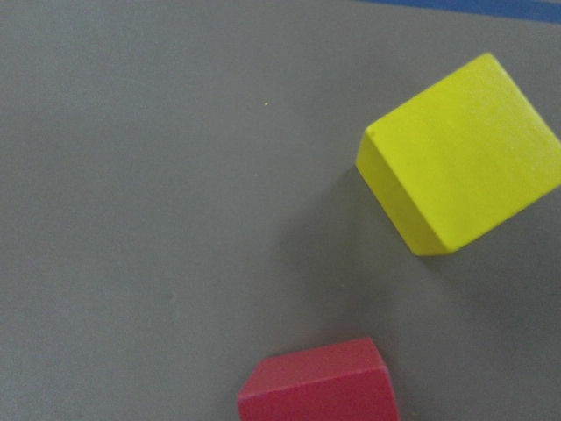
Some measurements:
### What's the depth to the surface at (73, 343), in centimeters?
About 19.4 cm from the camera.

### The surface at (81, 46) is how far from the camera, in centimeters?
Roughly 21.1 cm from the viewpoint.

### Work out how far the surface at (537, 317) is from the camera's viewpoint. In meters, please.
Looks like 0.171 m.

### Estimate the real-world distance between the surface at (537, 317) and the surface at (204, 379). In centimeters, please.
The distance is about 14.7 cm.

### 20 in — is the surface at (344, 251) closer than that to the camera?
yes

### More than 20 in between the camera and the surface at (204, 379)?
no

